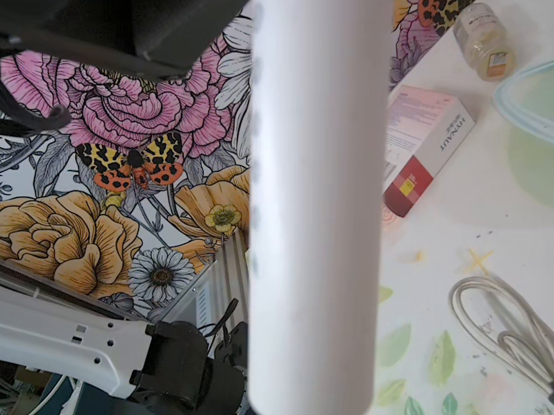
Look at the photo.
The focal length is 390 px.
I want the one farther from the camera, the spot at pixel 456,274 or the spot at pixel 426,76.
the spot at pixel 426,76

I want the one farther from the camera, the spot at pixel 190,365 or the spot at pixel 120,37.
the spot at pixel 190,365

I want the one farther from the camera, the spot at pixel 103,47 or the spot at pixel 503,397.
the spot at pixel 503,397

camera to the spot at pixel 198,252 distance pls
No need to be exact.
0.72 meters

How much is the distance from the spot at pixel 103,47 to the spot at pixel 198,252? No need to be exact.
0.64 meters

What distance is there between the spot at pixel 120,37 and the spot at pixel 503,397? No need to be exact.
0.32 meters

